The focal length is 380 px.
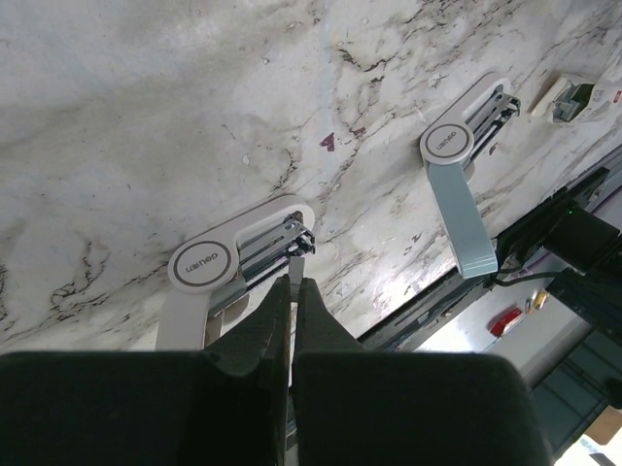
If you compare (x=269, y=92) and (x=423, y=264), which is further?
(x=423, y=264)

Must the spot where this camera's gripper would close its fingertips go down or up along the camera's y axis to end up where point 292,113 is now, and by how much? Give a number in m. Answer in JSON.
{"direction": "up", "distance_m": 0.065}

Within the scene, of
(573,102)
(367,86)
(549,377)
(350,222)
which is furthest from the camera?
(549,377)

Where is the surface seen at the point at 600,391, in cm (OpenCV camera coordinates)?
(158.7, 85.6, 209.1)

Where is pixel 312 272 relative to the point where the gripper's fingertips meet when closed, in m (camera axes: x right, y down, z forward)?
(0.006, 0.001, 0.068)

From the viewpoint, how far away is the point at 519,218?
405mm

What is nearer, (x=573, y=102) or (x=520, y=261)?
(x=573, y=102)

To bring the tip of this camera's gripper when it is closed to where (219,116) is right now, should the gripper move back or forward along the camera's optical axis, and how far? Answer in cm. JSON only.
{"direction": "back", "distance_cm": 2.6}

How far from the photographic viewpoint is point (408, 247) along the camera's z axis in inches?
10.86

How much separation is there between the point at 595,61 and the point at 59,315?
0.360 meters

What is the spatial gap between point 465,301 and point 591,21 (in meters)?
0.312

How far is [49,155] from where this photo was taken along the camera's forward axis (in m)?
0.101

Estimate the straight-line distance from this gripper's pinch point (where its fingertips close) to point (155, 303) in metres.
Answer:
0.061

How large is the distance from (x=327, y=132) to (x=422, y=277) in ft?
0.689

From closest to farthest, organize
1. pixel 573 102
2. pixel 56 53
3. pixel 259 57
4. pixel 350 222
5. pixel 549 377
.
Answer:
pixel 56 53 → pixel 259 57 → pixel 350 222 → pixel 573 102 → pixel 549 377

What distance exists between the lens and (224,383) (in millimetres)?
43

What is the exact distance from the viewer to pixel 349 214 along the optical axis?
0.667 feet

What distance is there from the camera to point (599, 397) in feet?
6.808

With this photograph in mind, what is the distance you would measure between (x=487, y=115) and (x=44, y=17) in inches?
7.41

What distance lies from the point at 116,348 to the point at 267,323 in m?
0.100

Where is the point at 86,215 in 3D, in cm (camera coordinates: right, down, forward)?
(-7.1, -0.7, 11.7)

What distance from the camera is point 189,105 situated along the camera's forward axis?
11.5cm

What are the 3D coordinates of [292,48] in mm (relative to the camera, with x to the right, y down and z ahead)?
(-7, -62, 124)

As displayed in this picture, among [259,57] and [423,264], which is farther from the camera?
[423,264]

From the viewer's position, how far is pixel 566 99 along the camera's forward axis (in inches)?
10.22

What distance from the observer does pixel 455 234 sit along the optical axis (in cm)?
17.0

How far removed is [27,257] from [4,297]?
16 mm
